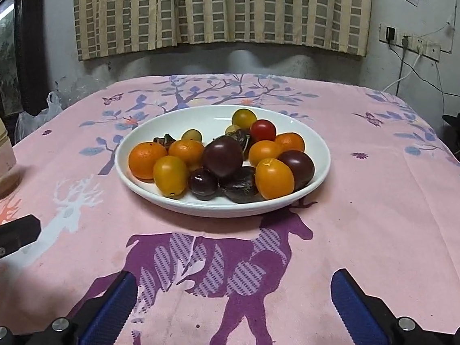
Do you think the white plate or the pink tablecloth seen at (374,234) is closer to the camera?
The pink tablecloth.
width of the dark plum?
3.9 centimetres.
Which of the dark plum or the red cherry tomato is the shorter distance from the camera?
The dark plum.
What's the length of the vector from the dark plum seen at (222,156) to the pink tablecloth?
16.2 centimetres.
